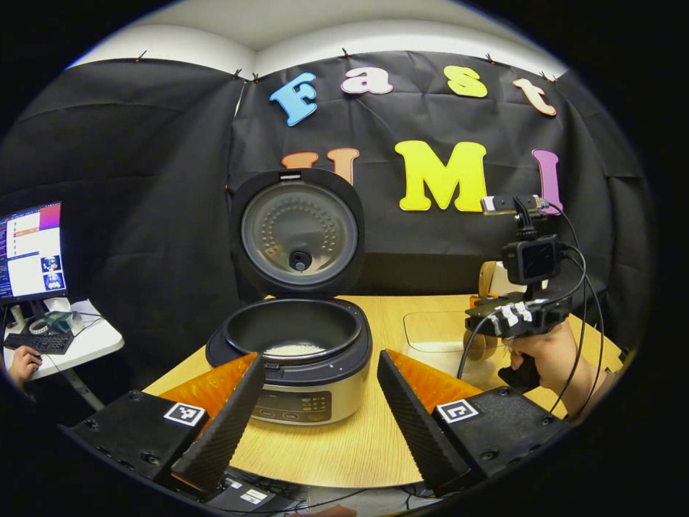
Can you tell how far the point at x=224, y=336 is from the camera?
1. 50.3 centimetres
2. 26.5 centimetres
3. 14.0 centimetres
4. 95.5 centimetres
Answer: 2
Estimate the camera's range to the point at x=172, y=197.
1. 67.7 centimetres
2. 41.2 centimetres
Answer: 1
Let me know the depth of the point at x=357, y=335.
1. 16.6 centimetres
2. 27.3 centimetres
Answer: 2
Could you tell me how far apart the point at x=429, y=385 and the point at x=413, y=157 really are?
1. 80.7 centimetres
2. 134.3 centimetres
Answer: 1
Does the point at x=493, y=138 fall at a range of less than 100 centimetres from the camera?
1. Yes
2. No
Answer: 1
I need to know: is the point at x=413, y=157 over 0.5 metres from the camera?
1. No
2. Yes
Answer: 2
